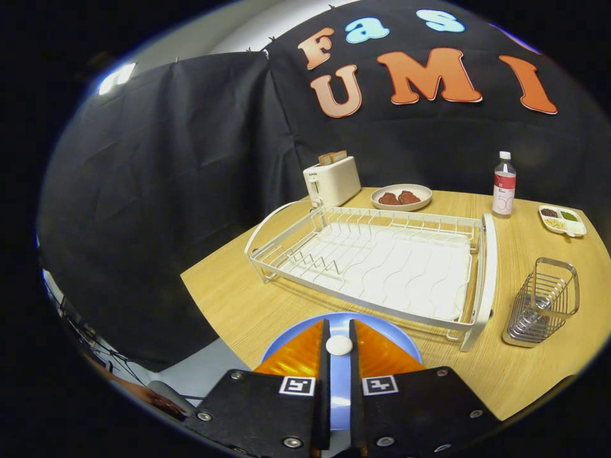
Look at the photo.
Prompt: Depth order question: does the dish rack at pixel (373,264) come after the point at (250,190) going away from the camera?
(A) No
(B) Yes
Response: (A)

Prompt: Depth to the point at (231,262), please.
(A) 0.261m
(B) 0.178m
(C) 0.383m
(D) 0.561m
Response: (D)

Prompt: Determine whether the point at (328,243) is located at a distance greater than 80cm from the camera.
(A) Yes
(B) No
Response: (B)

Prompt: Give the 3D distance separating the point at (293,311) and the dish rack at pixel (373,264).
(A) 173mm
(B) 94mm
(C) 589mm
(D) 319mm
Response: (A)

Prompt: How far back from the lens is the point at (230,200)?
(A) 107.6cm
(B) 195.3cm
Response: (A)

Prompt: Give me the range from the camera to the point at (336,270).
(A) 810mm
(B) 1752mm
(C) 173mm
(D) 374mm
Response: (D)

